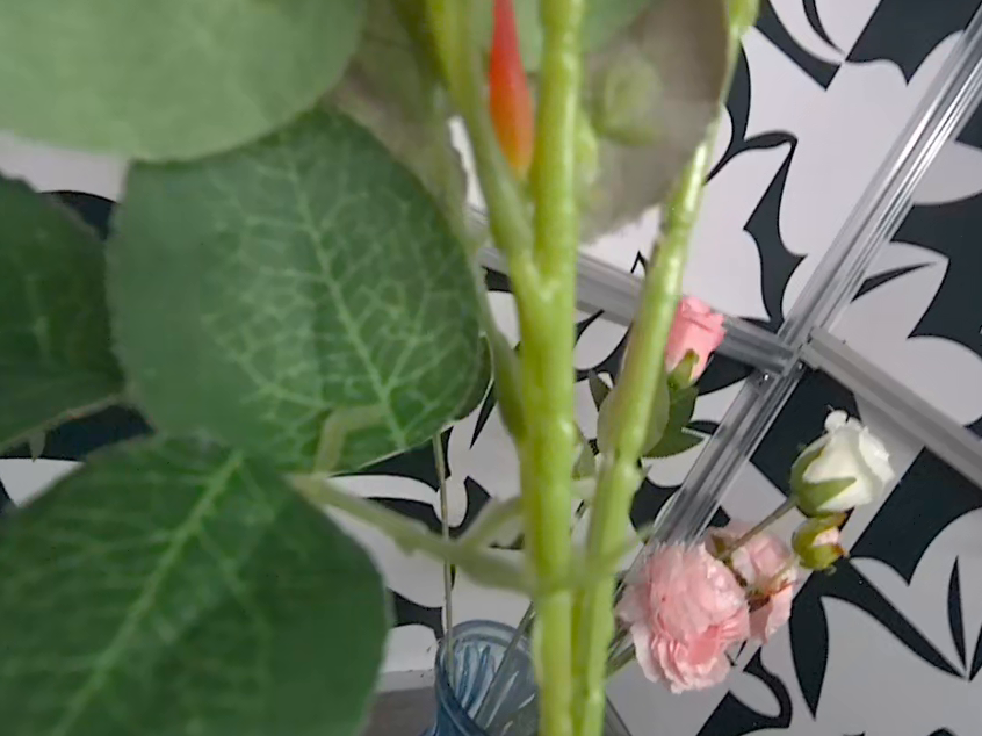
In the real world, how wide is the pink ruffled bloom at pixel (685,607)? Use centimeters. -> About 6.5cm
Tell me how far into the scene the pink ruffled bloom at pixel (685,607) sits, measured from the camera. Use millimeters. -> About 416mm
